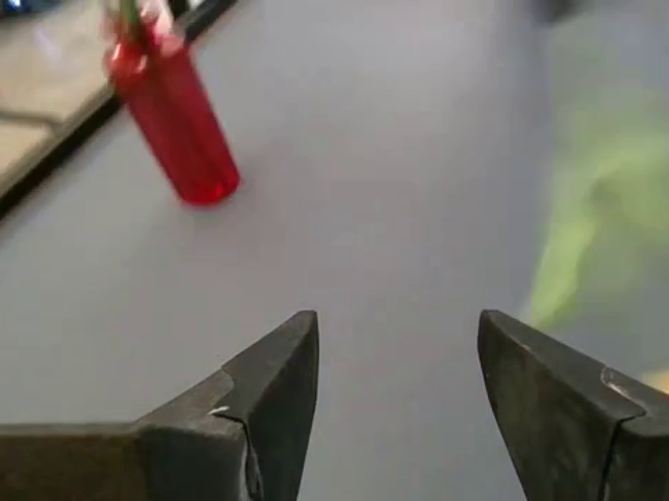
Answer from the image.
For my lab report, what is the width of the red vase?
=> 4.9 cm.
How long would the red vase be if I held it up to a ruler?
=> 12.3 cm.
